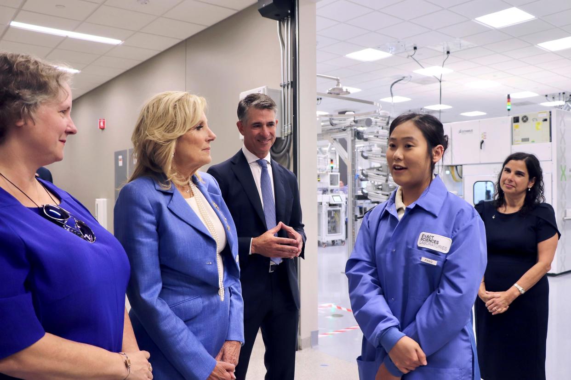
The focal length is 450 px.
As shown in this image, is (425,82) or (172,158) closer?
(172,158)

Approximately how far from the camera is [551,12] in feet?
19.4

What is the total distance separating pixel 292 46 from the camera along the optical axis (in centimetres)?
367

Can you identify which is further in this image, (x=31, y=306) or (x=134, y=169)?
(x=134, y=169)

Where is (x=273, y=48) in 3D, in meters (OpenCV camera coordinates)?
(-0.10, -1.25, 3.95)

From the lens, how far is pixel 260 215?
2.02m

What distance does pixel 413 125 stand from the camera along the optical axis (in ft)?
4.91

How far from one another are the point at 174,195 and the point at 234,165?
2.34 ft

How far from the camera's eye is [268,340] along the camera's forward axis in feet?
6.57

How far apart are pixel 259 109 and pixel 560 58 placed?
8051 millimetres

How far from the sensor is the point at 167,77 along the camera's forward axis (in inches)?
231

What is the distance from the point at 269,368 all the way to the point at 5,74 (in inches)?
61.4

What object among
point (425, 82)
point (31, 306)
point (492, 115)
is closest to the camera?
point (31, 306)

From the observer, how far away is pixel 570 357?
3.54 m

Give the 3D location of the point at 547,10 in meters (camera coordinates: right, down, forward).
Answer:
(3.42, -2.35, 5.86)

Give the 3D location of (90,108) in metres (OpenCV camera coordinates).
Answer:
(-3.56, -1.50, 8.20)

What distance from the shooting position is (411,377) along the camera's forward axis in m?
1.34

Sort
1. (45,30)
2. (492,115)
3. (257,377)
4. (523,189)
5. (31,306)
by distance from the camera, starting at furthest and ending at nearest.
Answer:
(492,115)
(45,30)
(257,377)
(523,189)
(31,306)

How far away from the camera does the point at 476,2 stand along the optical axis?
18.0ft

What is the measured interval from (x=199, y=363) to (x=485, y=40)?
717 cm

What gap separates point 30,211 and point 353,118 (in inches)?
230

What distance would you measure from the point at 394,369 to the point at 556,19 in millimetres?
6559
